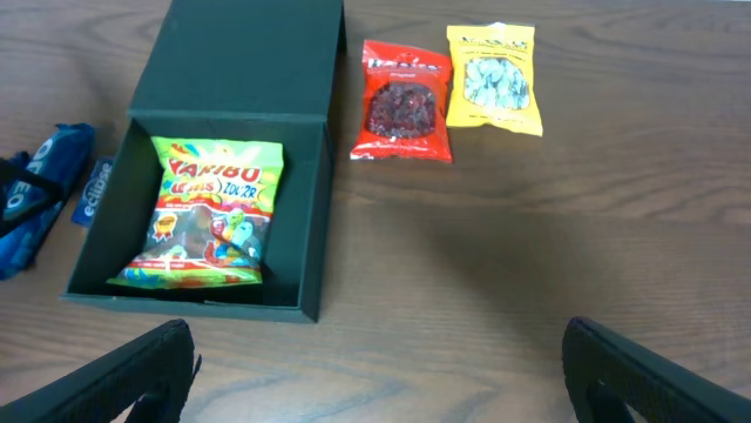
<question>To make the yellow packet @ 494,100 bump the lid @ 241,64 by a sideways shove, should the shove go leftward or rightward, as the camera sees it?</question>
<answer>leftward</answer>
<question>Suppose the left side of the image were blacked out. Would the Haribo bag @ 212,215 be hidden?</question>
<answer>yes</answer>
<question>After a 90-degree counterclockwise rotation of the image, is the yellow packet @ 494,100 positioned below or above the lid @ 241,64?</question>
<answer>above</answer>
